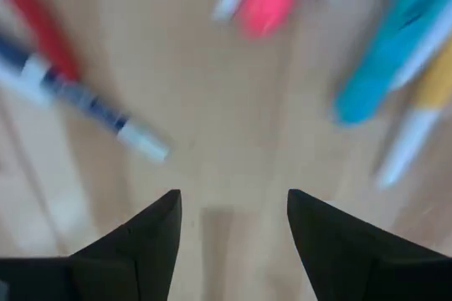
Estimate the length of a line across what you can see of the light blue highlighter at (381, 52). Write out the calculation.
Physical size ~ 1.6 cm
Edges: (370, 45), (401, 65)
Apparent size = sqrt((401 - 370)**2 + (65 - 45)**2) = 37 px
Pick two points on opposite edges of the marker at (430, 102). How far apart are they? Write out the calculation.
Physical size ~ 1.4 cm
Edges: (416, 95), (441, 109)
Apparent size = sqrt((441 - 416)**2 + (109 - 95)**2) = 29 px
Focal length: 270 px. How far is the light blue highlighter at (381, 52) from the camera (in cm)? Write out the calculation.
Depth = focal length * physical size / apparent size = 270 * 1.6 / 37 = 11.7 cm
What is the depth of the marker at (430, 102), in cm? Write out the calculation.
Depth = focal length * physical size / apparent size = 270 * 1.4 / 29 = 13.0 cm
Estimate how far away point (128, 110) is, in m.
0.160
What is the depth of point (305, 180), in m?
0.171
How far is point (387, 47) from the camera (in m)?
0.116
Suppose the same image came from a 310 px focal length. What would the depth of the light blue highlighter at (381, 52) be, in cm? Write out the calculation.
Depth = focal length * physical size / apparent size = 310 * 1.6 / 37 = 13.4 cm
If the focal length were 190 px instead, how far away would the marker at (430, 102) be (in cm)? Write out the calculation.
Depth = focal length * physical size / apparent size = 190 * 1.4 / 29 = 9.2 cm
